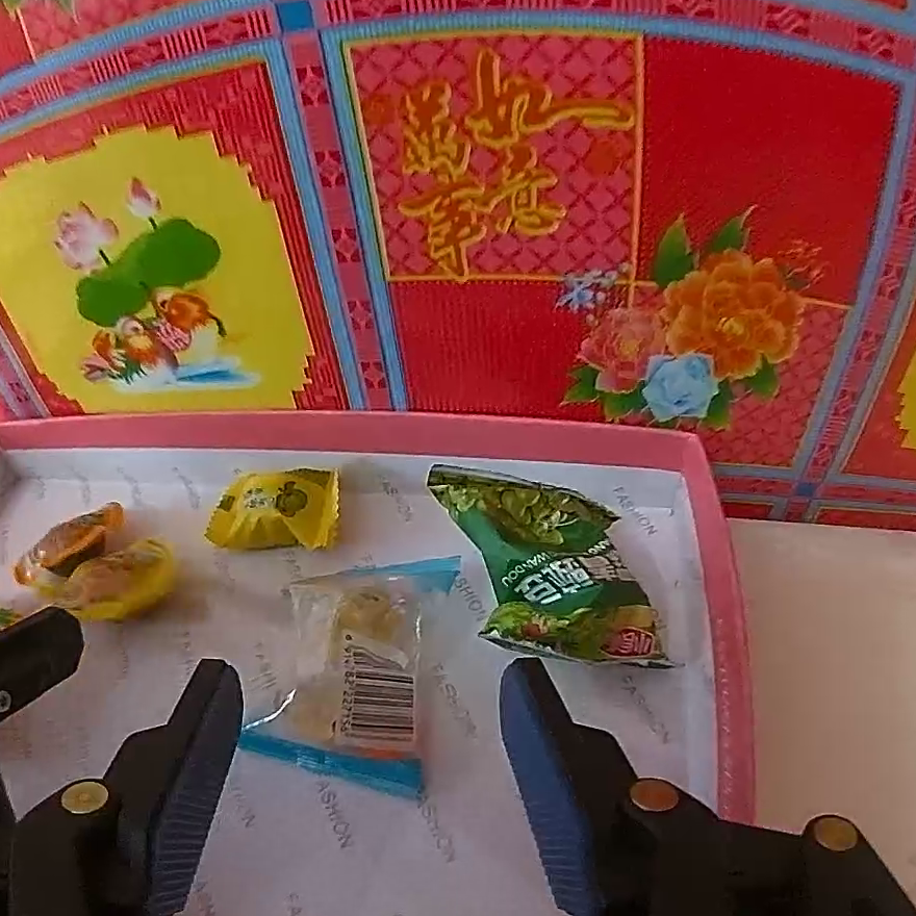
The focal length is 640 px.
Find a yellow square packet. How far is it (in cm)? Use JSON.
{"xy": [275, 508], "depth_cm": 19.9}
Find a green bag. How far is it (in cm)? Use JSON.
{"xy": [551, 570], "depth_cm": 15.3}
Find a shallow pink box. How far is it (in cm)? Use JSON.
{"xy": [738, 643], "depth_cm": 13.1}
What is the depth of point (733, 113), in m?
0.105
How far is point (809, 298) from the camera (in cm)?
13.4
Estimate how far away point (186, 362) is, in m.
0.201
